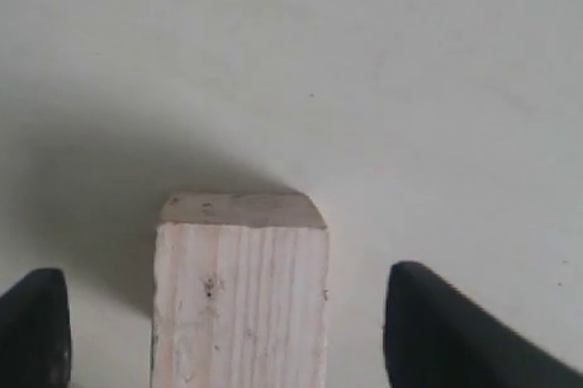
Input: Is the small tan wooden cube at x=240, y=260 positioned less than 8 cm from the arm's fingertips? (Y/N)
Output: Y.
